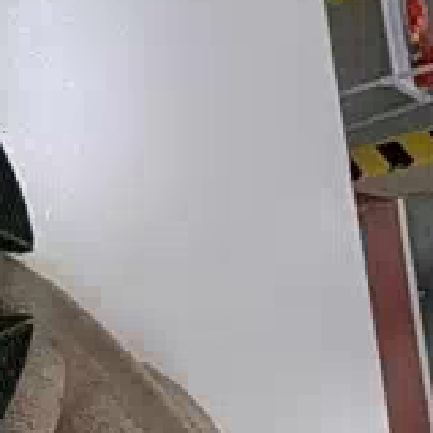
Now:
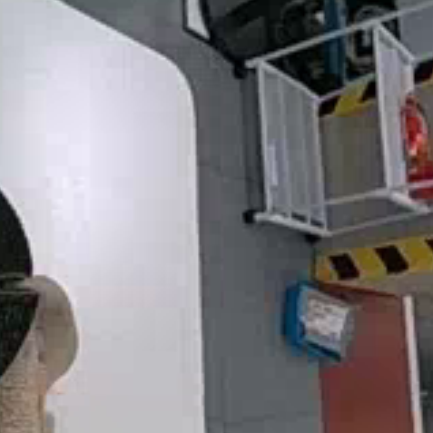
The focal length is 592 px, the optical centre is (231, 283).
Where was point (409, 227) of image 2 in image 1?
[414, 119]
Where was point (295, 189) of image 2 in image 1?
hidden
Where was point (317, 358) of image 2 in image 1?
hidden
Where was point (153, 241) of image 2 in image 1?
[303, 49]
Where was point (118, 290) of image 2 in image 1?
[285, 98]
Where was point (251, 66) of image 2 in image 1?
out of view
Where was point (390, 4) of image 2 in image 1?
out of view
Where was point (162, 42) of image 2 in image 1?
out of view
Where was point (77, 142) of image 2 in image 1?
out of view
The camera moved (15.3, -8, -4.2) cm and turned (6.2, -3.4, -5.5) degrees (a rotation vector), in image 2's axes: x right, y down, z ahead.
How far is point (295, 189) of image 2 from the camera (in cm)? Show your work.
In image 1: hidden, so can't triangulate
Estimated depth ≈ 208.1 cm
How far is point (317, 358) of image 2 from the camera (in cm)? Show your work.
In image 1: hidden, so can't triangulate
Estimated depth ≈ 216.6 cm
